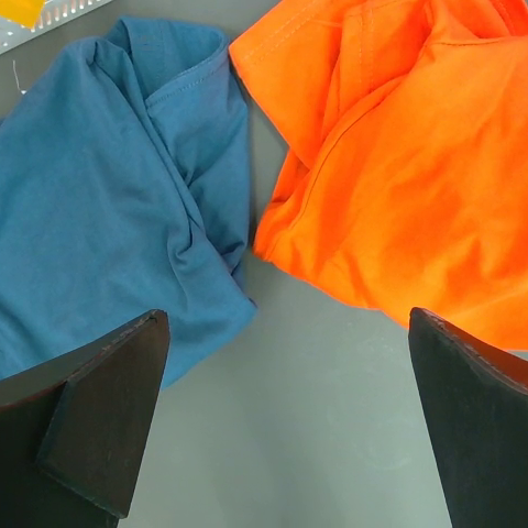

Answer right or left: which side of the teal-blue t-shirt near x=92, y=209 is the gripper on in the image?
Right.
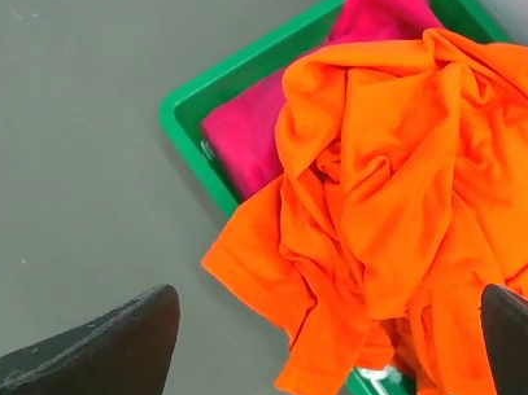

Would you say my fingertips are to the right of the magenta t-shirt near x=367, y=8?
No.
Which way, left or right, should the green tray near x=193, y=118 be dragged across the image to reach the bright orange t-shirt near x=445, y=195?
Right.
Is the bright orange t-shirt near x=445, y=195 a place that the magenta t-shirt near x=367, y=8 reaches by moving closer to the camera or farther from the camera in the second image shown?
Closer.
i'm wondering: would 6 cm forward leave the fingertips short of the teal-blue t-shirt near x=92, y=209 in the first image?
Yes.
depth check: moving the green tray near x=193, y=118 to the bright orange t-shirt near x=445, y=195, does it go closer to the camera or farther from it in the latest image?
Closer.
